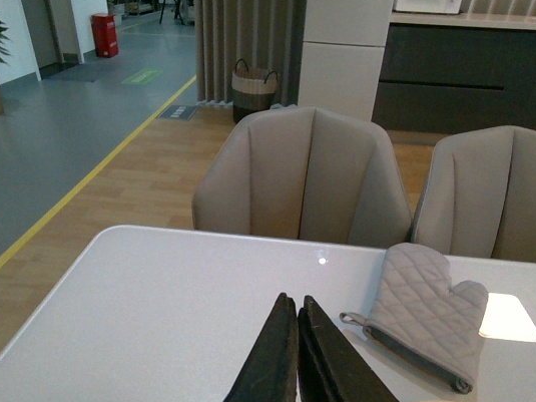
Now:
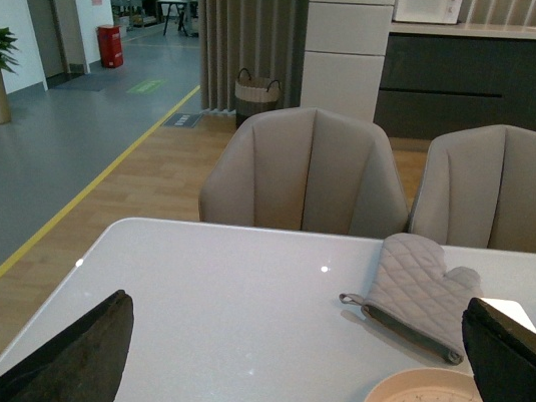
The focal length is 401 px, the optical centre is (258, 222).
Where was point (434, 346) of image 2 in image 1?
[440, 372]
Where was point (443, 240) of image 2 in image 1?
[447, 247]
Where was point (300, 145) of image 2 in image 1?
[298, 148]
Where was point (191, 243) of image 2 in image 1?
[184, 253]
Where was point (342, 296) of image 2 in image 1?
[342, 315]
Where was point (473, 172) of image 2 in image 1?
[479, 176]
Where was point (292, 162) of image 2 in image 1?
[289, 165]
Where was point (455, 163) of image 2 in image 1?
[460, 167]
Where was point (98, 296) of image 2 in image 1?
[84, 314]
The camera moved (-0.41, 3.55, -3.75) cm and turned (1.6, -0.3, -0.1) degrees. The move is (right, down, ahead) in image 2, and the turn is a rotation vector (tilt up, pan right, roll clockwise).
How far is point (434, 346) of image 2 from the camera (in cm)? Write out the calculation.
Same point in image 1: (440, 372)
Lens distortion: small
With the camera's turn undone = (440, 372) rotated by (-1.6, 0.3, 0.1) degrees = (444, 386)
Parallax in y = 386 − 346 = 40 px
Pixels from centre = 386 − 222 = 164 px
Depth = (focal length × move down − pixels from centre × move ahead) / parallax = (401 × 3.55 − 164 × (-3.75)) / 40 = (1423.55 − (-615)) / 40 = 2038.55 / 40 = 51.0 cm
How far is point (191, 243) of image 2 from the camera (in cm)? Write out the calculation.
Same point in image 1: (184, 253)
Lens distortion: small
With the camera's turn undone = (184, 253) rotated by (-1.6, 0.3, 0.1) degrees = (186, 264)
Parallax in y = 264 − 243 = 21 px
Pixels from centre = 264 − 222 = 42 px
Depth = (focal length × move down − pixels from centre × move ahead) / parallax = (401 × 3.55 − 42 × (-3.75)) / 21 = (1423.55 − (-157.5)) / 21 = 1581.05 / 21 = 75.3 cm
